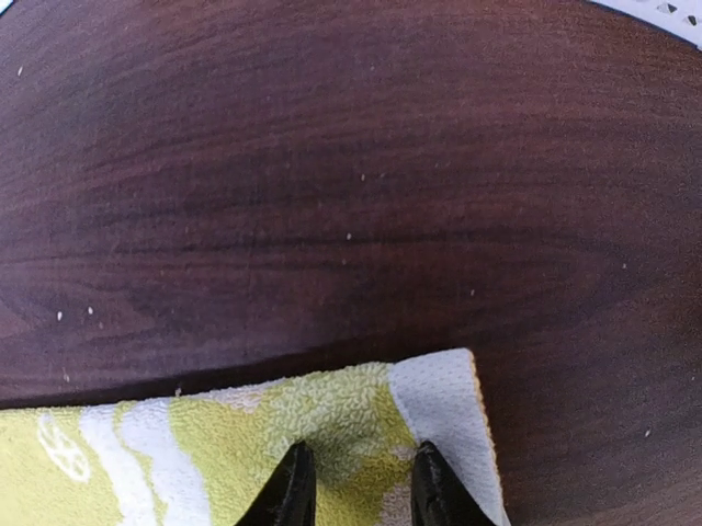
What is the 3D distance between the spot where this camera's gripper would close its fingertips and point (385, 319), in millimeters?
40

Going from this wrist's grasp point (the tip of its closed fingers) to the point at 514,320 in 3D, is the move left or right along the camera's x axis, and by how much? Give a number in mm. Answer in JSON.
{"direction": "right", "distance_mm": 41}

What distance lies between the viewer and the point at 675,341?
3.31 inches

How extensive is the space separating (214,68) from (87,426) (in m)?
0.137

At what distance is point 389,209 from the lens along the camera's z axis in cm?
9.9

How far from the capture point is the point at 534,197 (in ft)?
0.305

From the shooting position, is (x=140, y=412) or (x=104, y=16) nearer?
(x=140, y=412)

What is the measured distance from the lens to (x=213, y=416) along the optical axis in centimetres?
9.5

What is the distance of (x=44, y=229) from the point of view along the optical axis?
12.0cm

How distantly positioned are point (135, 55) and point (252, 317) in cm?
11.7

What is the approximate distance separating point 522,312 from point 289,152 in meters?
0.079

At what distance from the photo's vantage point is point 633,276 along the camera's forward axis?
0.287ft

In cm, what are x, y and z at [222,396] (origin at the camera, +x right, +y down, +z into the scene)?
(-3.9, 4.0, 10.0)

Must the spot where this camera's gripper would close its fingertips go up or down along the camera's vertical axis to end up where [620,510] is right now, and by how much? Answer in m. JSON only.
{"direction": "down", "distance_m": 0.030}

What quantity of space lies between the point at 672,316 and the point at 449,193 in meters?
0.081

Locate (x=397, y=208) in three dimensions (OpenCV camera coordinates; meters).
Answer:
(0.011, -0.014, 0.099)

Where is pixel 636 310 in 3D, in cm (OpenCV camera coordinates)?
(8.2, 1.5, 8.7)

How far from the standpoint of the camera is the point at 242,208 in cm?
10.5

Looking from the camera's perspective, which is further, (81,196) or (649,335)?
(81,196)

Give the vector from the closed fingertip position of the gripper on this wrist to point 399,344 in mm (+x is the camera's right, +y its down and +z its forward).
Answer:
(10, -32, 5)

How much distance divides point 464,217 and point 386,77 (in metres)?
0.047

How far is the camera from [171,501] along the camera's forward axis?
9.5 centimetres

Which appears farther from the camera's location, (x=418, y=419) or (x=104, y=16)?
(x=104, y=16)

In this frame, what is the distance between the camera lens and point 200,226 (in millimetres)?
107

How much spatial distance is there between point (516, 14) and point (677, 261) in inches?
3.68
